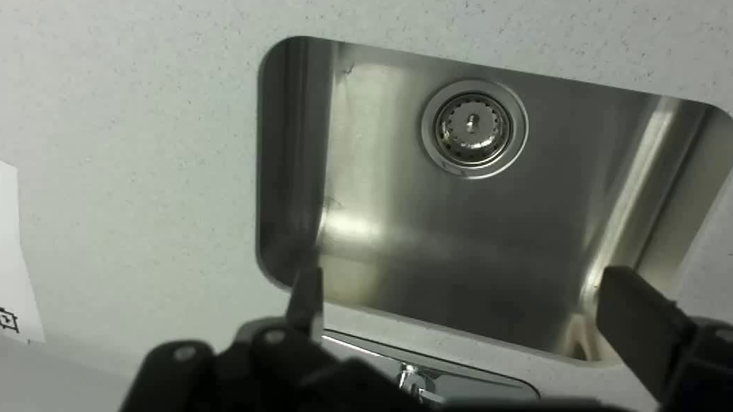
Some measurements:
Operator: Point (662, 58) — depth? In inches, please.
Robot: 14.4 in.
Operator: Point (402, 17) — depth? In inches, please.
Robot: 15.4 in.
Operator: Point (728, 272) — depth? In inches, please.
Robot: 16.8 in.
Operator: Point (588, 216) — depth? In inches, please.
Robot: 23.2 in.
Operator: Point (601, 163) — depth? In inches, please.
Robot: 22.1 in.
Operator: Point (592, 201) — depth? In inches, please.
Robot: 22.9 in.
